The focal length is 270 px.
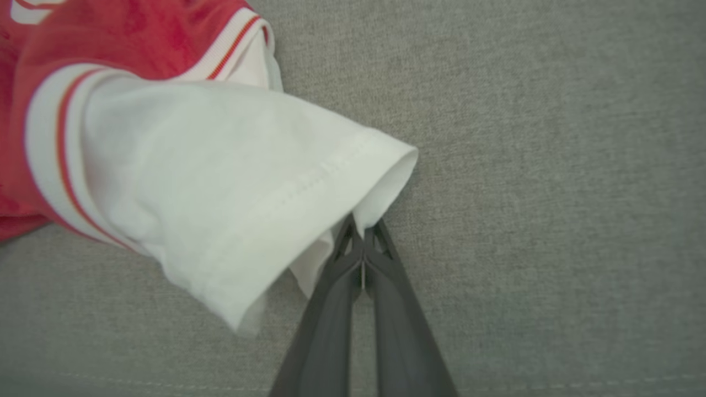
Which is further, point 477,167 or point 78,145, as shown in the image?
point 477,167

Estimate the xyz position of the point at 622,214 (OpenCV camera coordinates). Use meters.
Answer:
(0.090, 0.006, 0.088)

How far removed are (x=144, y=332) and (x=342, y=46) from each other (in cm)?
15.0

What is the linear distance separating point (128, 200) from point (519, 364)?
0.130 m

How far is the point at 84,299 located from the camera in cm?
11.8

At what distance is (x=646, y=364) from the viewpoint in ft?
0.275

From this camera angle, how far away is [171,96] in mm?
70

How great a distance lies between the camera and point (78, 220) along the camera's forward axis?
0.069m

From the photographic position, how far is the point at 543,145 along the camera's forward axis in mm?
96

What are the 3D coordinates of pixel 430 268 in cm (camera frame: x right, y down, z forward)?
(2.7, 2.6, 9.7)

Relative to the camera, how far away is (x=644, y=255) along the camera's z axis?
8.6 cm

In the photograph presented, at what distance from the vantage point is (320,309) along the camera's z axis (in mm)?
62

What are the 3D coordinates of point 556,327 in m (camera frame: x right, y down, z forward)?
(0.067, 0.044, 0.089)

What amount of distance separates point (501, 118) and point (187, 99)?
0.102 m

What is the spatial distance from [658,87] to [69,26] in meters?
0.220

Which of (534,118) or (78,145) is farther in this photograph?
(534,118)

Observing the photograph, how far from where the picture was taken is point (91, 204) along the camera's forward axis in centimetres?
6.6

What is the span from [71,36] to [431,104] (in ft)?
0.450

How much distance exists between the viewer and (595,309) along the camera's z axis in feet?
0.287

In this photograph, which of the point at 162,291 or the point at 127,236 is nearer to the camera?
the point at 127,236
